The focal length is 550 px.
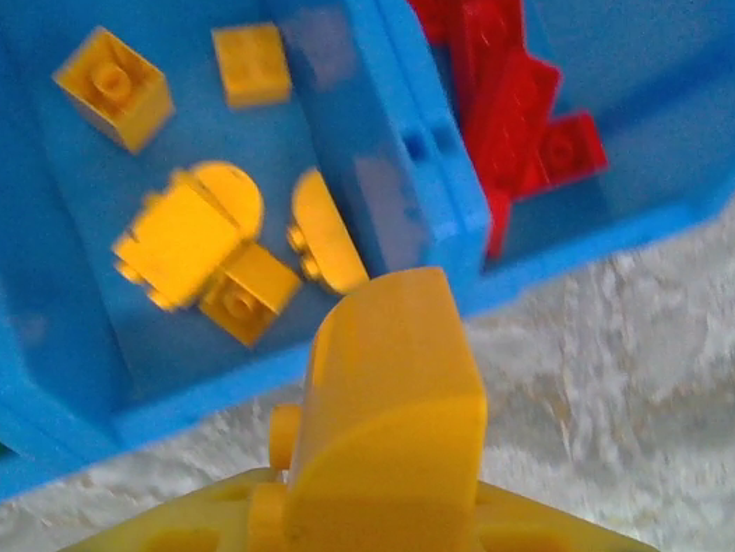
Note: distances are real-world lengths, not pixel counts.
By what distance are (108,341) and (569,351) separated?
24.3cm

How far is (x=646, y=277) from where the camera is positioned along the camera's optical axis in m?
0.328

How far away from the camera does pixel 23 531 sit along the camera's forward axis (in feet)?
0.803

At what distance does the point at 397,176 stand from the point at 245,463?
16.6 cm

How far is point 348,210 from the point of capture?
10.34 inches

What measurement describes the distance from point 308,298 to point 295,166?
6.9 centimetres

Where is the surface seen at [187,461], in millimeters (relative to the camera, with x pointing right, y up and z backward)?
(-89, -92, -264)

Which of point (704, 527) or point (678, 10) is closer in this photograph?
point (678, 10)

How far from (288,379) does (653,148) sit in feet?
0.695

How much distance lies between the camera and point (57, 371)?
17.6cm

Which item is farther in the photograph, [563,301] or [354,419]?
[563,301]

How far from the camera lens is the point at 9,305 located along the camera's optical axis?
16.0cm

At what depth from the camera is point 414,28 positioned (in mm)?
190

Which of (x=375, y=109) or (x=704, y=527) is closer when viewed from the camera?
(x=375, y=109)

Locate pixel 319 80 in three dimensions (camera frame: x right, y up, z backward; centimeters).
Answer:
(-2.1, 8.5, -24.1)

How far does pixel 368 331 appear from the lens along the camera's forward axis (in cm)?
6.2

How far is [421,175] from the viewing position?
185 mm

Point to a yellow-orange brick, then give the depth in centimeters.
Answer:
(379, 436), 4.9 centimeters
